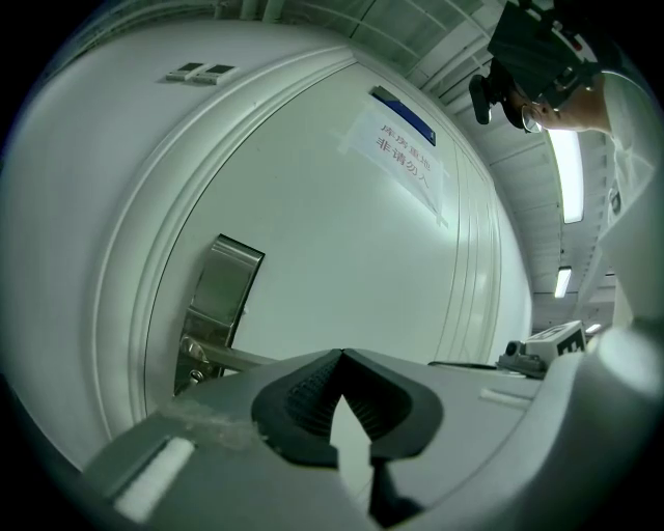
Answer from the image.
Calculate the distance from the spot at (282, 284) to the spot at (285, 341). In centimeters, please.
That's roughly 8.5 cm.
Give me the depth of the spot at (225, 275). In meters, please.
Close to 0.184 m.
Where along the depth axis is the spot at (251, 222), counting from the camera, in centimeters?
About 20.5 cm.
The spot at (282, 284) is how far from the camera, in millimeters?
That's 218 mm.
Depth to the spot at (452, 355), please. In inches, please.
14.1 in.
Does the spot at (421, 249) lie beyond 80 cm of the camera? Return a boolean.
false
